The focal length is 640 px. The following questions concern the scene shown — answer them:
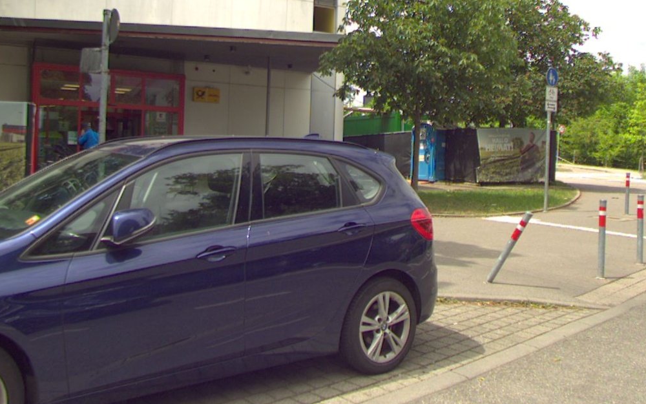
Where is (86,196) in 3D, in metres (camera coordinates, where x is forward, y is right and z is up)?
(3.21, -1.21, 0.03)

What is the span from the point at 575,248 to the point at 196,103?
17106 mm

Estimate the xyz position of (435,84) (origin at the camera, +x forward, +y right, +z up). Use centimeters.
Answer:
(1462, 254, 259)

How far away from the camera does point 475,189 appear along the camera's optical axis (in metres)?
19.7

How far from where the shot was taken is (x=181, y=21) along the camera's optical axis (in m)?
23.5

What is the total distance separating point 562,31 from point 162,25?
14996mm

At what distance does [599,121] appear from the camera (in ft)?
179

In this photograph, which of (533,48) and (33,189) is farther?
(533,48)

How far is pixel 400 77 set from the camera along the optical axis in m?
16.2

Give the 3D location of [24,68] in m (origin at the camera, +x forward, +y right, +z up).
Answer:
(21.11, -10.22, 4.38)

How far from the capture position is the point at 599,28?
963 inches

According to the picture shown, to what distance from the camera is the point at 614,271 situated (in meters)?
8.33

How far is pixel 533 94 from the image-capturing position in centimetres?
2114

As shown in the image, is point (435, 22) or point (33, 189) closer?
point (33, 189)

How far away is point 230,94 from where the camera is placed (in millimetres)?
24728

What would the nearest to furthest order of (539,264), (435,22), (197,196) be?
1. (197,196)
2. (539,264)
3. (435,22)

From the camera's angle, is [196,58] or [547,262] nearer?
[547,262]

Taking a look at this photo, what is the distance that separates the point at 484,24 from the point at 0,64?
51.3ft

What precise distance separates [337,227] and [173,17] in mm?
21203

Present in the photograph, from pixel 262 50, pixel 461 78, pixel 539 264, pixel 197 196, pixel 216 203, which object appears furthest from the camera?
pixel 262 50

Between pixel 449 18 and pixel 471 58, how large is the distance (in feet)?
5.12

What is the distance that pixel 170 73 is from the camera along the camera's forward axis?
70.9 feet

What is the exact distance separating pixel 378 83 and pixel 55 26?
32.5ft
